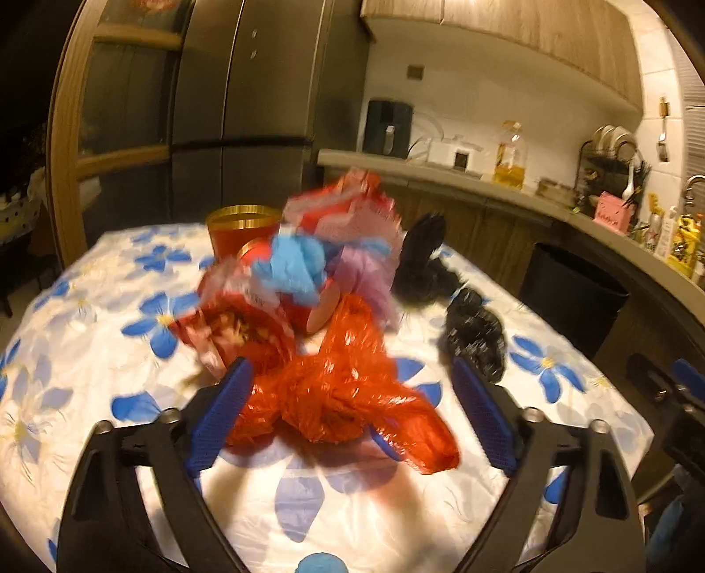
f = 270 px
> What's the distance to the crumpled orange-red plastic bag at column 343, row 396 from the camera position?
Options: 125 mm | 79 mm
125 mm
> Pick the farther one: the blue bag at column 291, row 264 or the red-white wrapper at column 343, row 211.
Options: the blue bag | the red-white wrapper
the red-white wrapper
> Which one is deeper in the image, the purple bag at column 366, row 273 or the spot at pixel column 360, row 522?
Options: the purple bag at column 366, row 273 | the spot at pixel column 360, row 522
the purple bag at column 366, row 273
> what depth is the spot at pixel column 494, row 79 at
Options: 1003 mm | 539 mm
1003 mm
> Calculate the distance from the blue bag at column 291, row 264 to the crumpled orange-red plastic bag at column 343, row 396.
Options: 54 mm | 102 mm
102 mm
